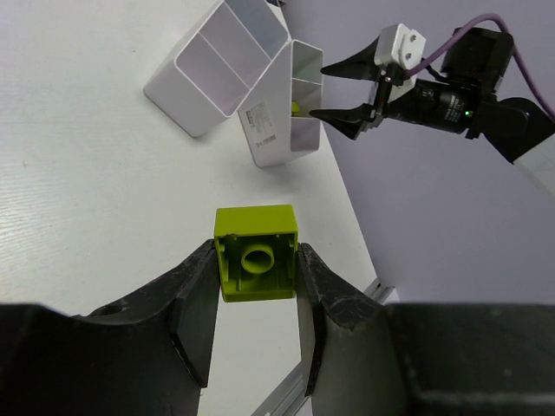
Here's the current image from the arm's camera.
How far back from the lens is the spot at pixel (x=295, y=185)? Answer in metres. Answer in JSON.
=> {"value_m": 0.630}
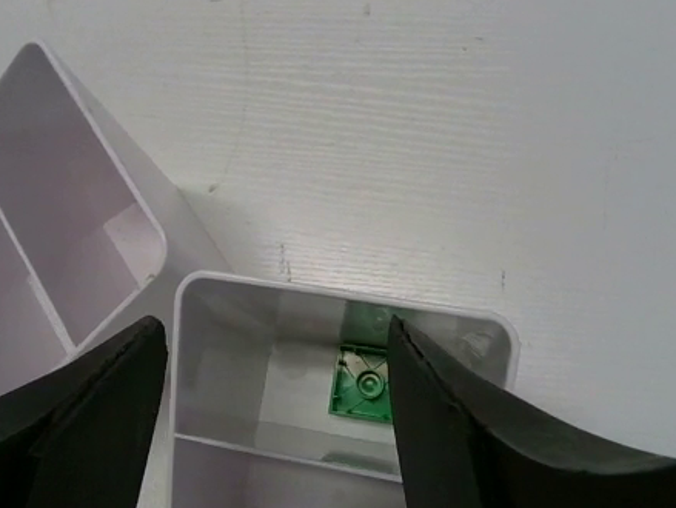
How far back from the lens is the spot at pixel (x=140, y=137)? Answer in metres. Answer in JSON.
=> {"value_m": 0.330}
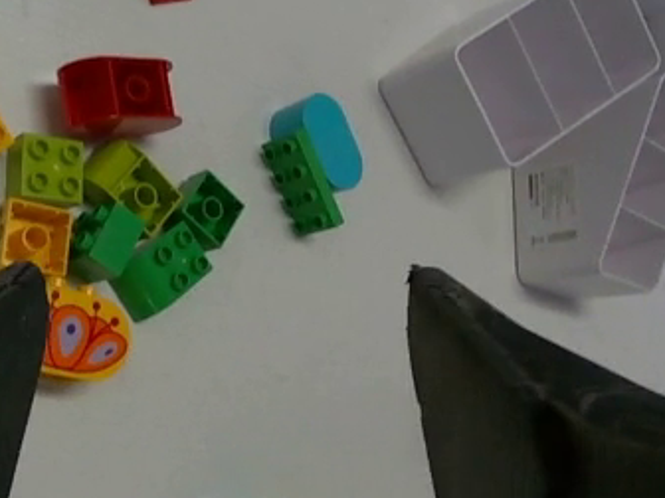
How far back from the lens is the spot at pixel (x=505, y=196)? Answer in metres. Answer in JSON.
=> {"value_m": 0.670}
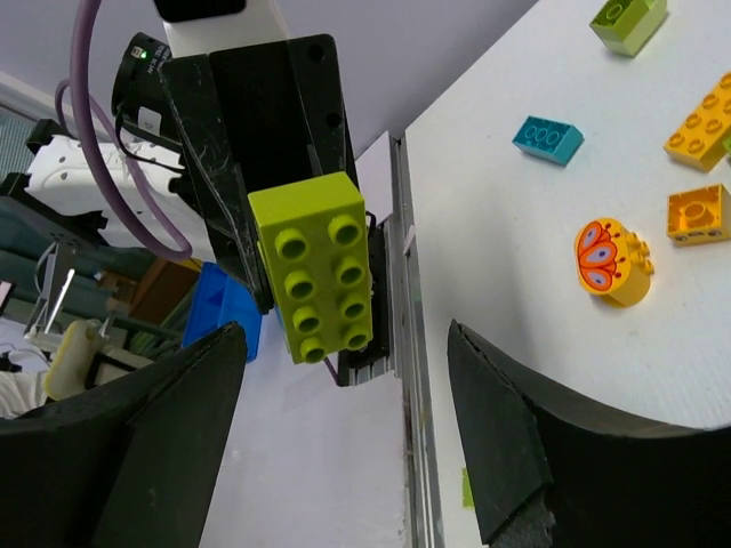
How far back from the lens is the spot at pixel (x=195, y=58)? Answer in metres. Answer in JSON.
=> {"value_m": 0.197}
